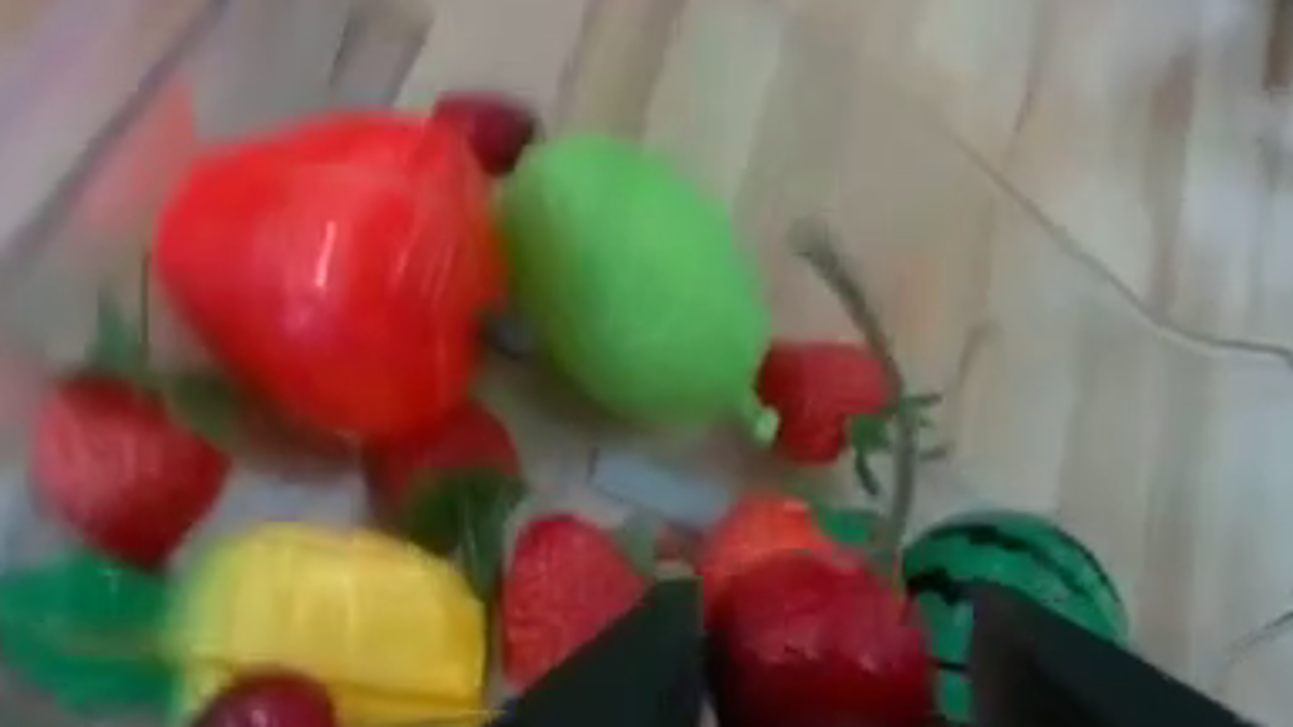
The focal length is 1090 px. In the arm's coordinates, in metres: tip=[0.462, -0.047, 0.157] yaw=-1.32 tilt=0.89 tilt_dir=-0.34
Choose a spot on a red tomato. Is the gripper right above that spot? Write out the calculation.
Red tomato: at (331, 274)
Where the gripper would land: (841, 628)
Offset right in the image ~ -0.036 m
Offset up in the image ~ 0.067 m
Image right, in the arm's axes = (cos(yaw), sin(yaw)) = (cos(-1.32), sin(-1.32)) = (0.248, -0.969)
Image up, in the arm's axes = (-sin(yaw), cos(yaw)) = (0.969, 0.248)
Move = offset right * image right + offset up * image up = -0.036 * (0.248, -0.969) + 0.067 * (0.969, 0.248) = (0.056, 0.052) m
Target = tip + move = (0.462, -0.047) + (0.056, 0.052) = (0.518, 0.005) m
Distance to move = sqrt(0.056**2 + 0.052**2) = 0.076 m
Lined up (within 0.02 m)? 0.076 >= 0.02, so no
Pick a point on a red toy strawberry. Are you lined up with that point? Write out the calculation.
Red toy strawberry: at (823, 375)
Where the gripper would land: (841, 628)
Offset right in the image ~ 0.081 m
Offset up in the image ~ 0.082 m
Image right, in the arm's axes = (cos(yaw), sin(yaw)) = (cos(-1.32), sin(-1.32)) = (0.248, -0.969)
Image up, in the arm's axes = (-sin(yaw), cos(yaw)) = (0.969, 0.248)
Move = offset right * image right + offset up * image up = 0.081 * (0.248, -0.969) + 0.082 * (0.969, 0.248) = (0.100, -0.058) m
Target = tip + move = (0.462, -0.047) + (0.100, -0.058) = (0.562, -0.105) m
Distance to move = sqrt(0.100**2 + (-0.058)**2) = 0.116 m
Lined up (within 0.02 m)? 0.116 >= 0.02, so no
